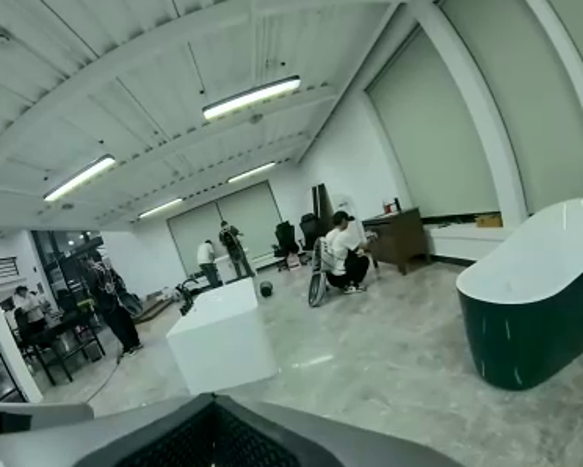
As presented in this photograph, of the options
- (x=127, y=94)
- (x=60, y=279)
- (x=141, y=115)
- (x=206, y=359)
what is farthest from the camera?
(x=60, y=279)

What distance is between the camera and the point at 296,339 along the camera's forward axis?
2.08 metres

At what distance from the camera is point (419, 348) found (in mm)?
1465

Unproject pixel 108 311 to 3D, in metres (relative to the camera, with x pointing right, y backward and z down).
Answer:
(-2.398, -2.396, 0.988)

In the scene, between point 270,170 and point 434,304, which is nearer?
point 434,304

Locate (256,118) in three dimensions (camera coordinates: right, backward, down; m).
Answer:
(-0.399, -3.056, -1.526)

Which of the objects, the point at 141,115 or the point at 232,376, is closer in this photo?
the point at 232,376

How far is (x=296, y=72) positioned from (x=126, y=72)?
2.06m

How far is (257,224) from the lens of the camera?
4.88 m

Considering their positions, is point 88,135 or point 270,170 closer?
point 88,135

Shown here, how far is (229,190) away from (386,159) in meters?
2.92

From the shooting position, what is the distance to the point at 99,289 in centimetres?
240.1

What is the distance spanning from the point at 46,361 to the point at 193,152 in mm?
4143

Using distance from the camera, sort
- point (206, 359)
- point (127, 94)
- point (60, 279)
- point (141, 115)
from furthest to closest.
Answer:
point (60, 279) → point (141, 115) → point (127, 94) → point (206, 359)

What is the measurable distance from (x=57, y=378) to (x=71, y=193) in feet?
9.42

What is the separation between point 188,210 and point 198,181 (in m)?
0.64

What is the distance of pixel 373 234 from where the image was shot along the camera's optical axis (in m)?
3.32

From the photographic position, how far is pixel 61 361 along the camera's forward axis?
6.015 ft

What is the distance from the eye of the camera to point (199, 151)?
3.84 m

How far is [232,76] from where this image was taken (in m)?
2.44

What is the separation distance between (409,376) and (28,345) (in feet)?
13.87

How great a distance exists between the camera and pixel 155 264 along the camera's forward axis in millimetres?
4111

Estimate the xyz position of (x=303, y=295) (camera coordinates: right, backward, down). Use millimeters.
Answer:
(187, -3339, 864)
